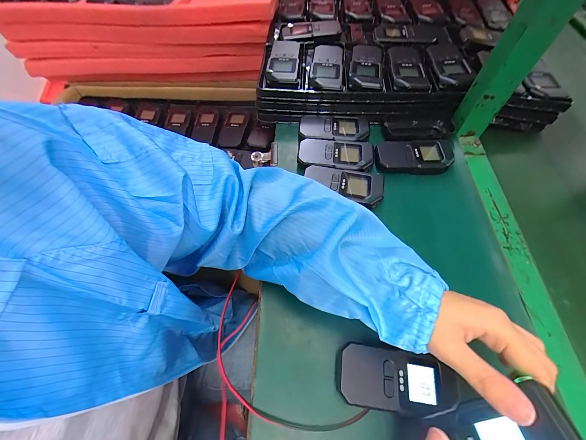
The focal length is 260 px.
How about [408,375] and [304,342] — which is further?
[304,342]

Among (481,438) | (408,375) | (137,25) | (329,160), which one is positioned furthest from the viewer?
(137,25)

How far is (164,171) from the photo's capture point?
0.742 ft

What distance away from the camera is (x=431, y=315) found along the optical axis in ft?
0.70

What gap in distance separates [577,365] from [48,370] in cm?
47.9

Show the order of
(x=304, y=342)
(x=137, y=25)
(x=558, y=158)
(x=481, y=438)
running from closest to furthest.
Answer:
(x=481, y=438) → (x=304, y=342) → (x=137, y=25) → (x=558, y=158)

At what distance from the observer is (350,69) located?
0.44m

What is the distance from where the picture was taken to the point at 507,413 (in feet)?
0.56

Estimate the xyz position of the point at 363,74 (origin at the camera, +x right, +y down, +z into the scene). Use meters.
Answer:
(0.118, -0.244, 0.435)

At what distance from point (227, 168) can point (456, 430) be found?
30.8 centimetres

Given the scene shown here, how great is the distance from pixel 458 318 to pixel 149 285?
10.01 inches

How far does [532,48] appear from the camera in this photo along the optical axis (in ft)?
1.03

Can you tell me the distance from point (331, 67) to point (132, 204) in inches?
15.65

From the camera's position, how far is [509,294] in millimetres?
310

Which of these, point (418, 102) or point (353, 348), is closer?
point (353, 348)

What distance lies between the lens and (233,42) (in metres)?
0.55

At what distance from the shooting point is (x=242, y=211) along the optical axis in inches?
11.65

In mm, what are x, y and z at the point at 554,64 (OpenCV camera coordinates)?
(541, -322, 537)

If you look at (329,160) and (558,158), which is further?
(558,158)

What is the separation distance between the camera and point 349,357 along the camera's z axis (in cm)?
25.9

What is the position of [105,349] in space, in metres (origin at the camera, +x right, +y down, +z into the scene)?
(-0.156, 0.108, 0.216)

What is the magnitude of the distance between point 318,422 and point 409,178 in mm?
340

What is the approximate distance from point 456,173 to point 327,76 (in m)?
0.26
